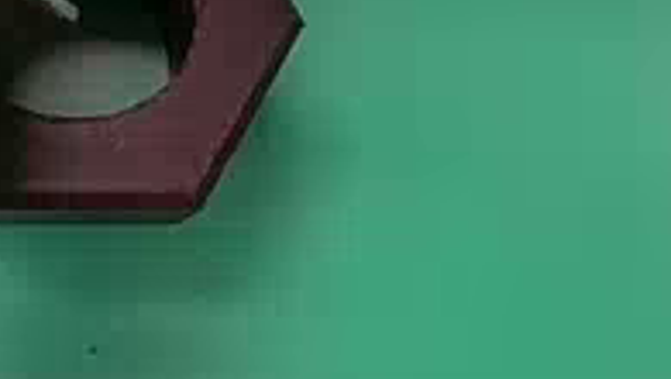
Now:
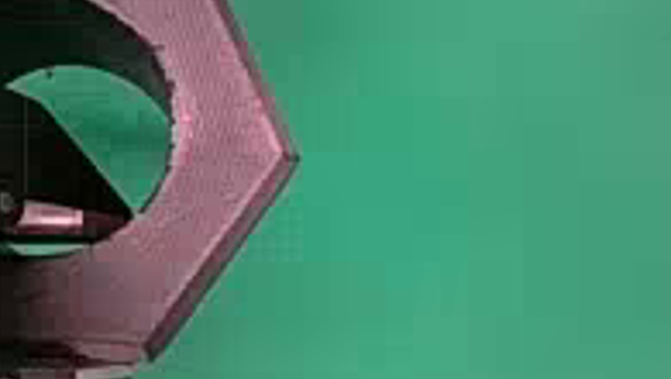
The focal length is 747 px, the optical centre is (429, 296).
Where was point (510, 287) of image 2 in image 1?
out of view
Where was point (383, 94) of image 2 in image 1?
[638, 184]
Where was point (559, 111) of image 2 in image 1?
out of view
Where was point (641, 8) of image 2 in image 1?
out of view
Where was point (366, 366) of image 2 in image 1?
out of view
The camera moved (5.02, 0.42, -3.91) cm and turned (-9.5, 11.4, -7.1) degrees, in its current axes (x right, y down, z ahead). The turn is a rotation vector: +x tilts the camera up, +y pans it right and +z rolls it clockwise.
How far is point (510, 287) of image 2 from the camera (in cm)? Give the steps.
Match in image 1: out of view, so can't triangulate
Depth ~ 38.4 cm
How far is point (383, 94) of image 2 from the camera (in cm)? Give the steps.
Match in image 1: (638, 184)
Lens distortion: small
Corrected for the turn = (638, 184) rotated by (9.5, -11.4, 7.1) degrees = (509, 78)
Disparity in x = 509 - 383 = 126 px
Pixels from centre = 509 - 429 = 80 px
Depth = (focal length * move right - pixels from centre * move ahead) / disparity = (747 * 5.02 - 80 * (-3.91)) / 126 = (3749.94 - (-312.8)) / 126 = 4062.74 / 126 = 32.2 cm
